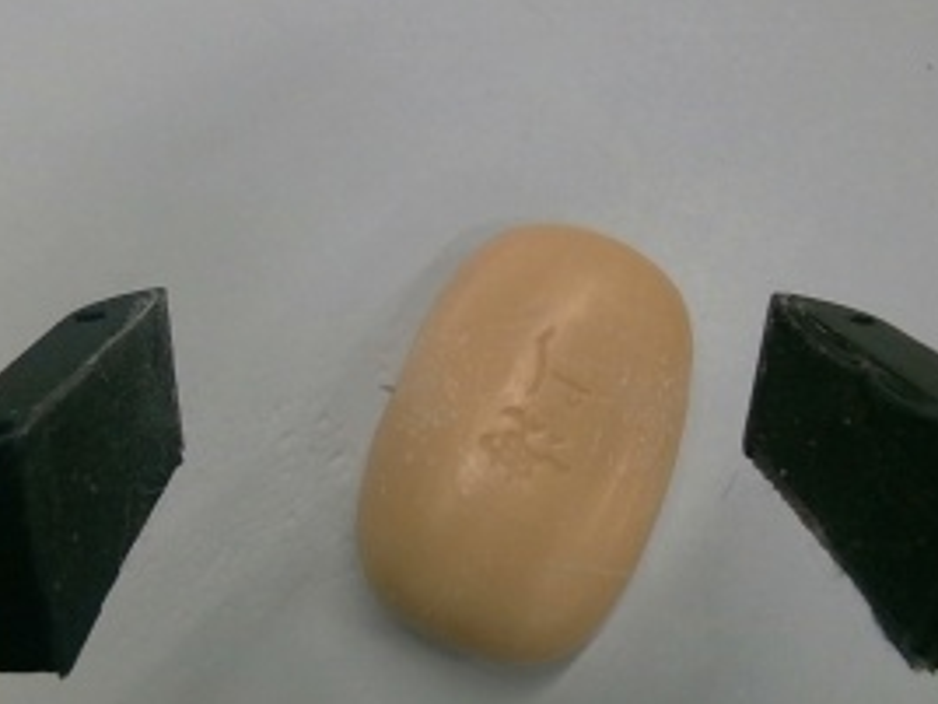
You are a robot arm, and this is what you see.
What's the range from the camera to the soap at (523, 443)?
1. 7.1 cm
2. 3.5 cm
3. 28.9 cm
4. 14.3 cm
4. 14.3 cm
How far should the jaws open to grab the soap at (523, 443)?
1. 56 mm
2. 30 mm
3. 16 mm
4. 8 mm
1. 56 mm
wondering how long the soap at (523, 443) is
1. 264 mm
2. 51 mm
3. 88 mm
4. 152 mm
3. 88 mm
